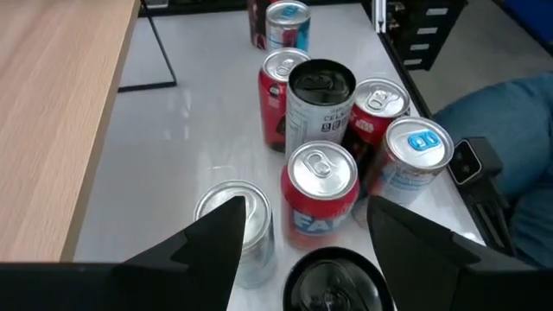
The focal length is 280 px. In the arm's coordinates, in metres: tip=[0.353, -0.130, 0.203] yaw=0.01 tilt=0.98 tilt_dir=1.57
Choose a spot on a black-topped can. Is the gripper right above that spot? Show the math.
Black-topped can: at (333, 278)
Where the gripper would land: (286, 300)
Gap right in the image ≈ 0.019 m
Gap up in the image ≈ -0.014 m (measured in the arm's xy plane; from this camera angle, the point appears above the landing spot)
Image right, in the arm's axes = (cos(yaw), sin(yaw)) = (cos(0.01), sin(0.01)) = (1.000, 0.010)
Image up, in the arm's axes = (-sin(yaw), cos(yaw)) = (-0.010, 1.000)
Move = gap right × image right + gap up × image up = 0.019 × (1.000, 0.010) + (-0.014) × (-0.010, 1.000) = (0.019, -0.014) m
New position = tip + move = (0.353, -0.130) + (0.019, -0.014) = (0.372, -0.144) m
Length of the move = √(0.019² + (-0.014)²) = 0.024 m
Lined up (within 0.02 m)? 0.024 ≥ 0.02, so no
